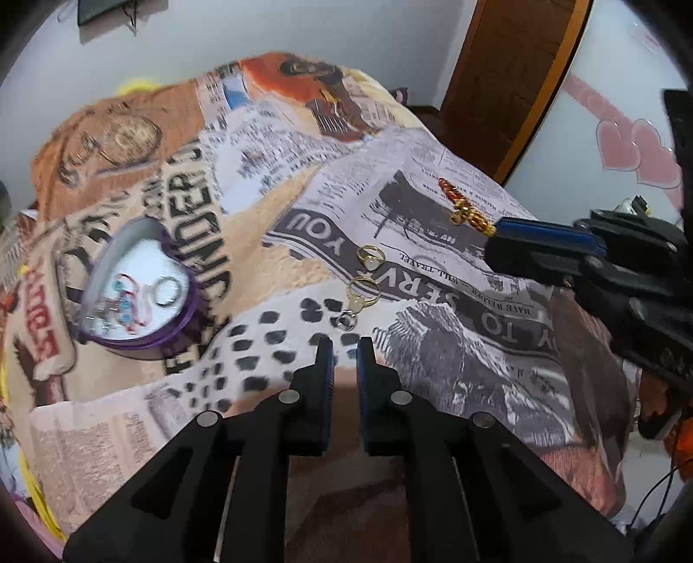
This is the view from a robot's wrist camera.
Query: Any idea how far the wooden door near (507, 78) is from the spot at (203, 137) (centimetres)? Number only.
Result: 190.5
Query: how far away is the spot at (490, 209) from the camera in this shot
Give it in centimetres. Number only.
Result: 25.2
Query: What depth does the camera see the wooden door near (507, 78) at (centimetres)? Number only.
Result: 113.4
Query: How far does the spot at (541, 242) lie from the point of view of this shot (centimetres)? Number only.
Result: 8.4
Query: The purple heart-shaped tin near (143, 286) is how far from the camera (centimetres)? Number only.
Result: 14.1
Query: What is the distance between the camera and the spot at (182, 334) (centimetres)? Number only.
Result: 14.1
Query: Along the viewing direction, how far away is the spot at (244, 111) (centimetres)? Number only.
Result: 30.3
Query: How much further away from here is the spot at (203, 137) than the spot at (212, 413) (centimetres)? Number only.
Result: 18.7
